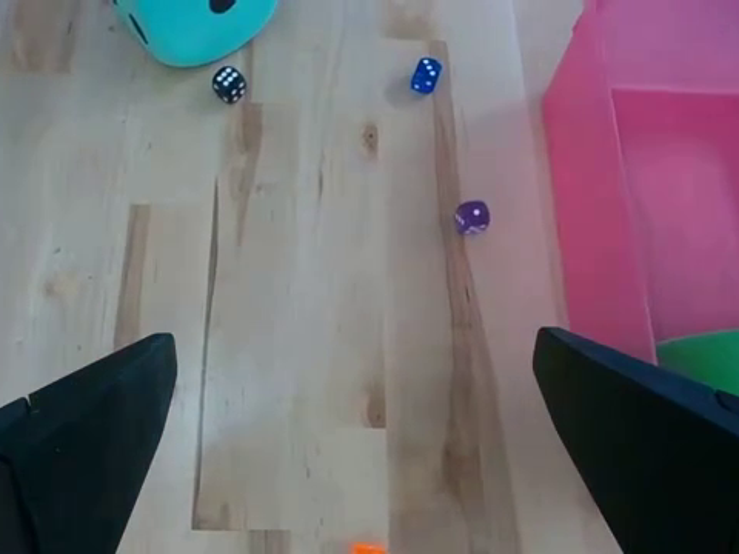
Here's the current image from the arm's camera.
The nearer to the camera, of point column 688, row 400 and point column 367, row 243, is point column 688, row 400.
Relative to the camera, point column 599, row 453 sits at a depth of 9.2 centimetres.
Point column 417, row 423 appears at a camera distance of 23.9 centimetres.
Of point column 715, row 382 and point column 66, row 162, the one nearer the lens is point column 715, row 382.
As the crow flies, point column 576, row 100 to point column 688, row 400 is 21.7 centimetres.
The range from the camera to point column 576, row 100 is 25.8 centimetres.
